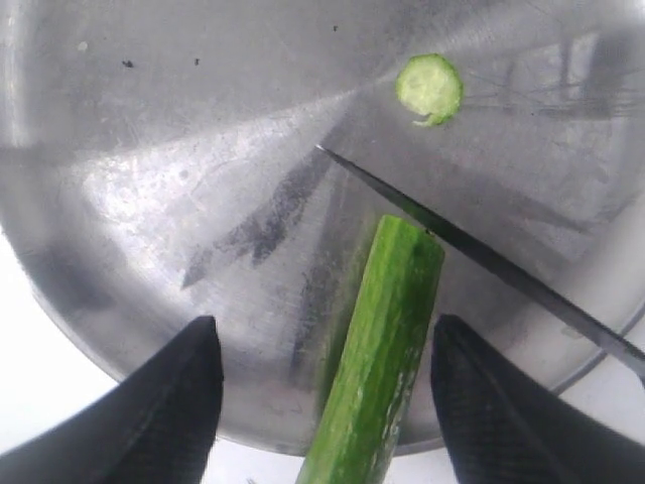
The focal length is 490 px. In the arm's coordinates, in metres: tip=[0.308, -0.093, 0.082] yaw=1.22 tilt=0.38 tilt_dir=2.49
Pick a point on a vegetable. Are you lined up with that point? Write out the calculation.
Vegetable: at (383, 333)
Where the gripper would land: (307, 310)
Error right in the picture ≈ 0.018 m
Error up in the picture ≈ 0.000 m
Picture right, in the arm's axes = (cos(yaw), sin(yaw)) = (cos(1.22), sin(1.22)) = (0.344, 0.939)
Picture up, in the arm's axes = (-sin(yaw), cos(yaw)) = (-0.939, 0.344)
Move = error right * picture right + error up * picture up = 0.018 * (0.344, 0.939) + 0.000 * (-0.939, 0.344) = (0.006, 0.017) m
New position = tip + move = (0.308, -0.093) + (0.006, 0.017) = (0.314, -0.076) m
Length of the move = sqrt(0.006^2 + 0.017^2) = 0.018 m
Lined up (within 0.02 m)? 0.018 < 0.02, so yes
